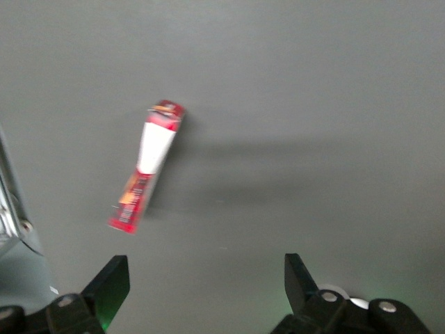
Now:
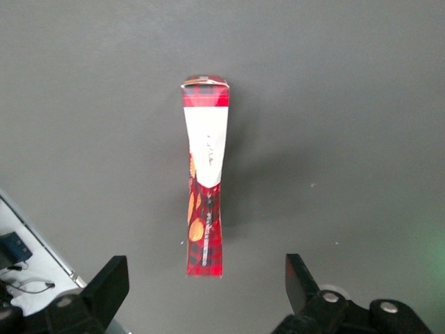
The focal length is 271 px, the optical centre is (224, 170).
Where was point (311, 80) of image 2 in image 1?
[241, 133]
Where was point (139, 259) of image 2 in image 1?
[79, 208]
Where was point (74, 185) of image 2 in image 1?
[54, 137]
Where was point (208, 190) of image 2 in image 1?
[144, 175]
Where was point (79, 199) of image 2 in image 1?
[53, 148]
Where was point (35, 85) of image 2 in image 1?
[57, 61]
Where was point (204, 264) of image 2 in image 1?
[124, 222]
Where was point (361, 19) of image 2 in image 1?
[282, 110]
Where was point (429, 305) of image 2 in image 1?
[274, 314]
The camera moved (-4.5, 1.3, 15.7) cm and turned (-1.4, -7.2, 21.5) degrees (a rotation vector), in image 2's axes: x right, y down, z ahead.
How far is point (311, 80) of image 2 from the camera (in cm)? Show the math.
In image 1: (241, 133)
Lens distortion: small
With the camera's turn undone = (241, 133) rotated by (1.4, 7.2, -21.5) degrees = (259, 116)
Disparity in x = 259 − 311 = -52 px
Pixels from centre = 259 − 224 = 35 px
Depth = (focal length × move right − pixels from centre × move ahead) / disparity = (271 × (-4.5) − 35 × 15.7) / (-52) = (-1219.5 − 549.5) / (-52) = -1769 / (-52) = 34.0 cm
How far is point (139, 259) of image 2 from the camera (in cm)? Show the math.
In image 1: (79, 208)
Lens distortion: small
With the camera's turn undone = (79, 208) rotated by (1.4, 7.2, -21.5) degrees = (141, 241)
Disparity in y = 241 − 259 = -18 px
Pixels from centre = 241 − 170 = 71 px
Depth = (focal length × move down − pixels from centre × move ahead) / disparity = (271 × 1.3 − 71 × 15.7) / (-18) = (352.3 − 1114.7) / (-18) = -762.4 / (-18) = 42.4 cm
